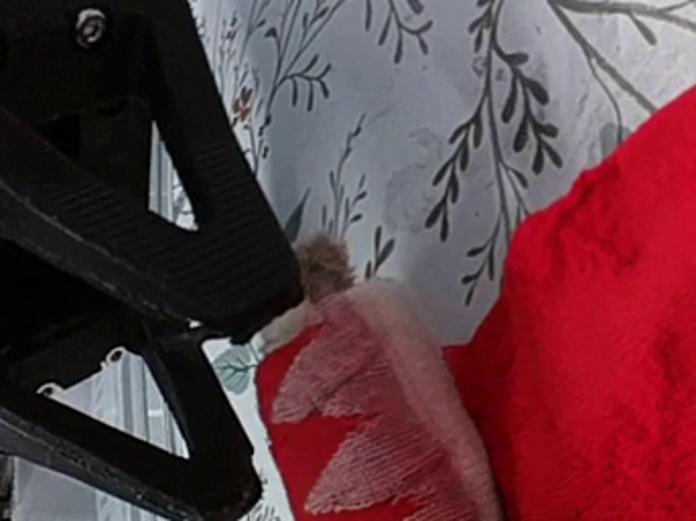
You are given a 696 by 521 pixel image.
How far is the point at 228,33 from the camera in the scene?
271 mm

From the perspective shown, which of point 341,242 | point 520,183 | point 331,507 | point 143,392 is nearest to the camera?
point 331,507

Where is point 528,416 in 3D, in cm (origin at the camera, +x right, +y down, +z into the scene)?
(2.4, 2.1, 8.9)

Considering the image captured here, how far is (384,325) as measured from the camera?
0.333ft

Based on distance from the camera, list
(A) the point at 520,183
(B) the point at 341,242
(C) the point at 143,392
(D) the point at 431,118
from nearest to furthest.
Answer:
1. (A) the point at 520,183
2. (D) the point at 431,118
3. (B) the point at 341,242
4. (C) the point at 143,392

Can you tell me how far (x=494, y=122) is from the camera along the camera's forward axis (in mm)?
126

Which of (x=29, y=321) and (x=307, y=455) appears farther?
(x=29, y=321)

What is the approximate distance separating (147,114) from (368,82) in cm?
5.5

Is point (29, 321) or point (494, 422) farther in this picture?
point (29, 321)

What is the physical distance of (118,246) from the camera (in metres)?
0.089

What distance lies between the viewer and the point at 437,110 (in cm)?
14.2

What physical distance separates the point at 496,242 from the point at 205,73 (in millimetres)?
59

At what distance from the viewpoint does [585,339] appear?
0.081 metres

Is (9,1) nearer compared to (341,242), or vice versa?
(9,1)

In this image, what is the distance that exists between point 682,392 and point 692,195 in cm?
2.2

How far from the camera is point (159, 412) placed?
0.257 meters

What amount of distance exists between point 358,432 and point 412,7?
4.20 inches

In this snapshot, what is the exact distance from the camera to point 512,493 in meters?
0.090

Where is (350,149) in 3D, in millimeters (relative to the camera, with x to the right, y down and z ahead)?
(0, -27, 169)

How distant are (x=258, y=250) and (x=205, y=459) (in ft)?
0.172

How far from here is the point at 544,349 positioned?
8.8 centimetres

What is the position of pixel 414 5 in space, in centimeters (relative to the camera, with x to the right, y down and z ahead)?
(1.5, -6.1, 15.6)

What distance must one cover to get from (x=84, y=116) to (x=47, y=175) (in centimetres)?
4.8
